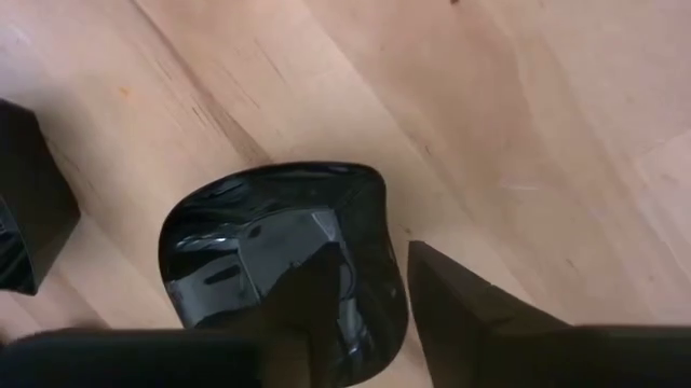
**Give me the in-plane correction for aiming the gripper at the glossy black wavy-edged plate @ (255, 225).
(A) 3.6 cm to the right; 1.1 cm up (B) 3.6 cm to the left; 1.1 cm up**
B

